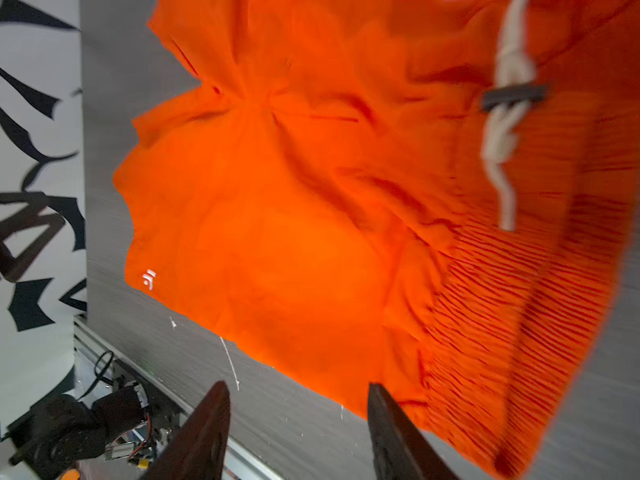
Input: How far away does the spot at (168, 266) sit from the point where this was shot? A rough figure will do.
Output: The depth is 0.38 meters.
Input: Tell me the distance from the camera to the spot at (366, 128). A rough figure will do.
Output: Around 0.21 meters.
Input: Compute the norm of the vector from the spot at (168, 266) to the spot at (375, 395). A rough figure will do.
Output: Approximately 0.38 meters.
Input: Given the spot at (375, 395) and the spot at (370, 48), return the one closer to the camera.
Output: The spot at (375, 395) is the nearer one.
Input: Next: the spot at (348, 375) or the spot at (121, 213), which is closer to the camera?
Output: That would be the spot at (348, 375).
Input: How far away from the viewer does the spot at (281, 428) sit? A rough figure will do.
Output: That's 0.29 meters.
